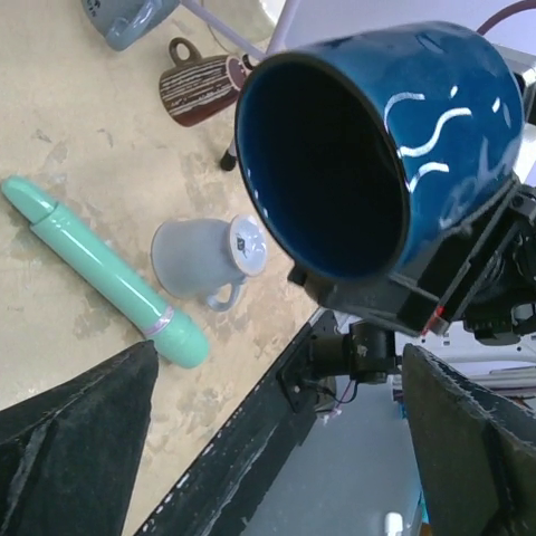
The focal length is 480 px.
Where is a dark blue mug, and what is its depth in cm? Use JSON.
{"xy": [381, 112], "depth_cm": 14.9}
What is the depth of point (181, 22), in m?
0.59
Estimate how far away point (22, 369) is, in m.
0.36
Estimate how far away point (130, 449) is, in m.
0.12
